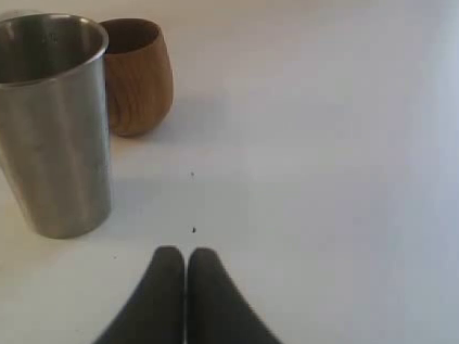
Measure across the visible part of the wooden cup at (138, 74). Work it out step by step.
Real size ≈ 9.0 cm
Opposite edges: (135, 18), (143, 134)
Size in pixels = √((143 - 135)² + (134 - 18)²) = 116 px
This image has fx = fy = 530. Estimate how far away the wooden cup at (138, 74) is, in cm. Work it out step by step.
Distance = focal length × real size / size in pixels = 530 × 9.0 / 116 = 41.1 cm
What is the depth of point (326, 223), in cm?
34.1
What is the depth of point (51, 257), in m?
0.33
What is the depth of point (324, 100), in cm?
46.2
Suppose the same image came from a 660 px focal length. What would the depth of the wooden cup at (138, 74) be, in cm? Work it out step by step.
Distance = focal length × real size / size in pixels = 660 × 9.0 / 116 = 51.2 cm
